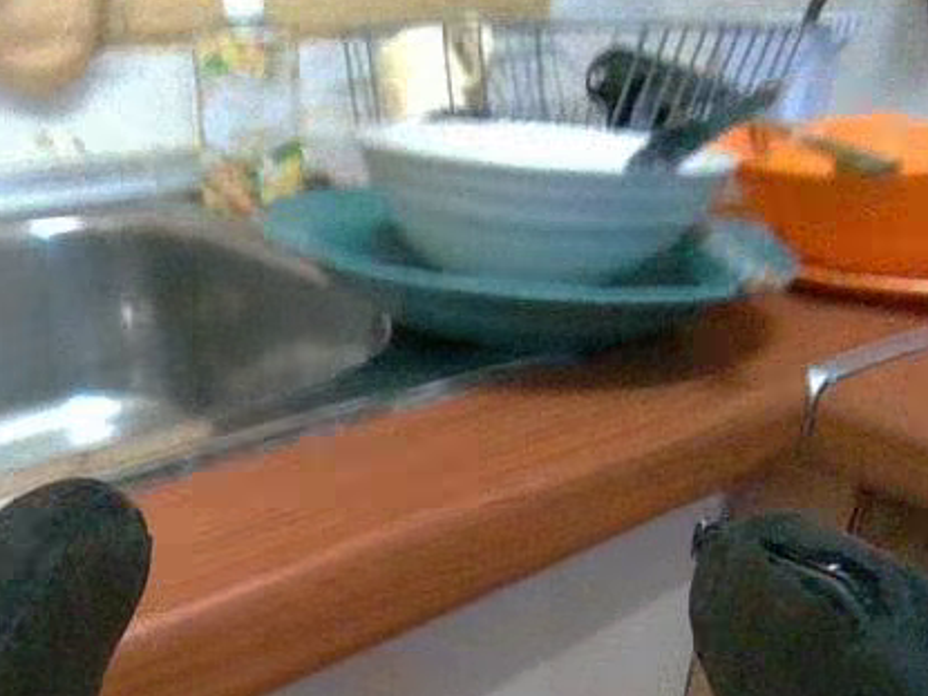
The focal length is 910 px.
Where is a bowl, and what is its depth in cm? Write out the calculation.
Location: (493, 198)
Edge pixels: (379, 188), (705, 214)
Size in pixels = √((705 − 379)² + (214 − 188)²) = 327 px
True size ≈ 12.9 cm
Distance from the camera = focal length × true size / size in pixels = 910 × 12.9 / 327 = 35.9 cm
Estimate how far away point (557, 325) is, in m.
0.330
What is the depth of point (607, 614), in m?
0.355
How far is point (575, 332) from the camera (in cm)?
33.7
